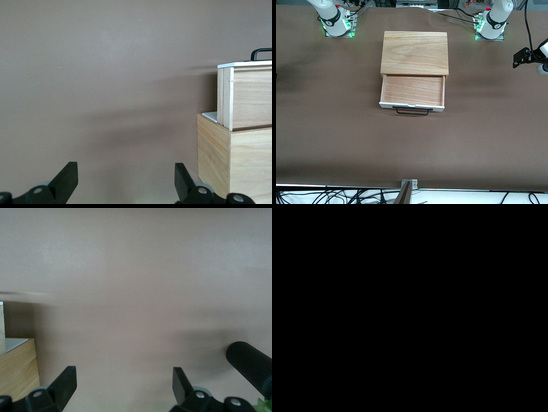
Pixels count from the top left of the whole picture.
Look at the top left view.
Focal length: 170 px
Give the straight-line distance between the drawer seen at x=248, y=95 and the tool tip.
Approx. 43 cm.

